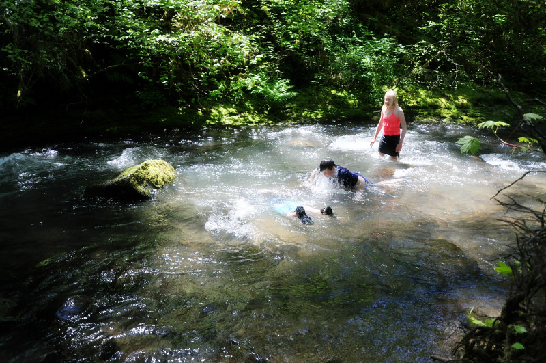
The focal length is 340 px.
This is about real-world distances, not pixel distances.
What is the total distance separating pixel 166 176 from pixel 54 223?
219 cm

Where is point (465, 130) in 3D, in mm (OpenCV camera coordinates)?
(6473, -1702, 11367)

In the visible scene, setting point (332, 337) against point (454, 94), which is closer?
point (332, 337)

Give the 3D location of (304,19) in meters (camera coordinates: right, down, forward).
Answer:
(1.33, -6.76, 14.09)

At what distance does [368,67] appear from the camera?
13.8 m

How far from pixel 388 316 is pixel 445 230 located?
2.47m

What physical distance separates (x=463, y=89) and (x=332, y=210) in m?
11.5

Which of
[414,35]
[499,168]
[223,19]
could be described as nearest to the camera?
[499,168]

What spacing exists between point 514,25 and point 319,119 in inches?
398

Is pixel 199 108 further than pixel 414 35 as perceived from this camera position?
No

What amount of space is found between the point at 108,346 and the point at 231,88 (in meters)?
10.1

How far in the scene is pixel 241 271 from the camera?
13.3 feet

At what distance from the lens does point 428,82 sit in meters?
14.0

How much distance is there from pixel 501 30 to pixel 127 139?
16259mm

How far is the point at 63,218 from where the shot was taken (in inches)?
212

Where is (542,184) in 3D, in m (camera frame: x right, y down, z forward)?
(5.70, 0.07, 7.14)

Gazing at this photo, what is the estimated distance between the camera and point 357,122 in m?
12.1

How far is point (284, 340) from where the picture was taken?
2.97 meters

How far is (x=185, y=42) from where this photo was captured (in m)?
10.2

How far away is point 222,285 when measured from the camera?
378 cm

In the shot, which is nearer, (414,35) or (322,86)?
(322,86)

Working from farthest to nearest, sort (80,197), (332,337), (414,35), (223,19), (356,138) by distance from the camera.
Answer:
1. (414,35)
2. (223,19)
3. (356,138)
4. (80,197)
5. (332,337)

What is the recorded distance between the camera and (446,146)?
965 cm
